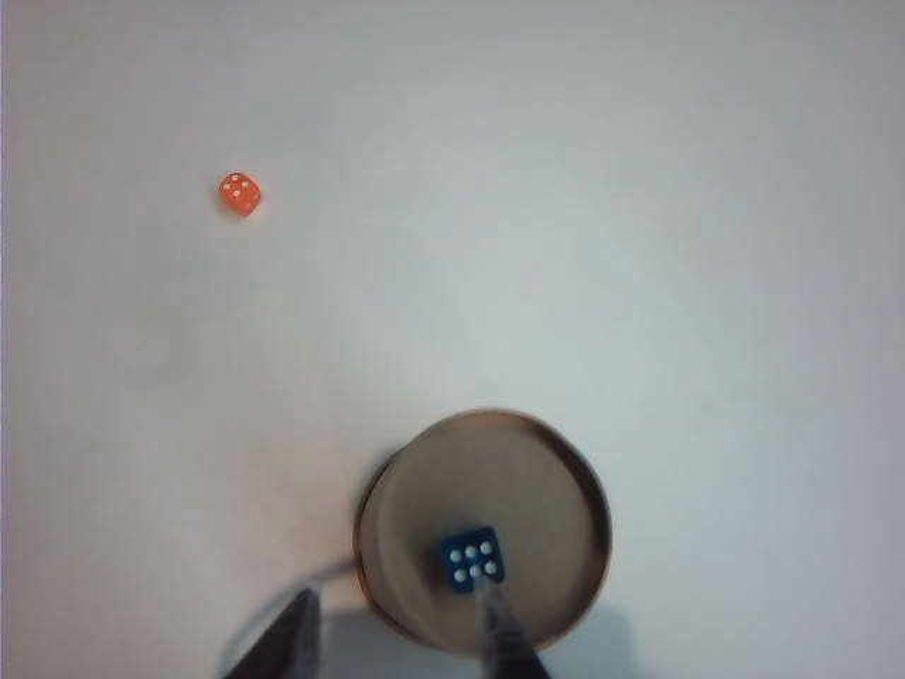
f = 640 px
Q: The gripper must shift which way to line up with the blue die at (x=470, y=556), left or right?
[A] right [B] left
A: A
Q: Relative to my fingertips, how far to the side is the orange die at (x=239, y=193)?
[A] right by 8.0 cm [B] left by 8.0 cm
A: B
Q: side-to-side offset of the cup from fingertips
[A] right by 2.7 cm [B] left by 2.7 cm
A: A
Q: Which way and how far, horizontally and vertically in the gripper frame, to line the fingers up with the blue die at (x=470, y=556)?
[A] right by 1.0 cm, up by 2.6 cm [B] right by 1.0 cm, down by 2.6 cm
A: B
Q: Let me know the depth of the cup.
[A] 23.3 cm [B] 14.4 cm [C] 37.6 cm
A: B
